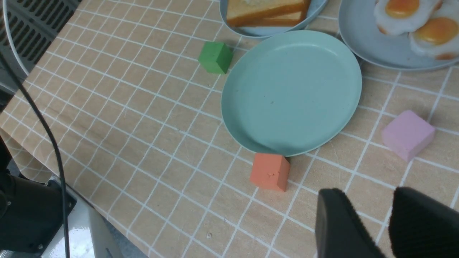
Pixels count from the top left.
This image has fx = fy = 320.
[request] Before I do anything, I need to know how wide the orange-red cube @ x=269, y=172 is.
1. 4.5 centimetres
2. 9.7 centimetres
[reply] 1. 4.5 centimetres
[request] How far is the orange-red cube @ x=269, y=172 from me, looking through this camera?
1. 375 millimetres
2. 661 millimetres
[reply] 1. 375 millimetres
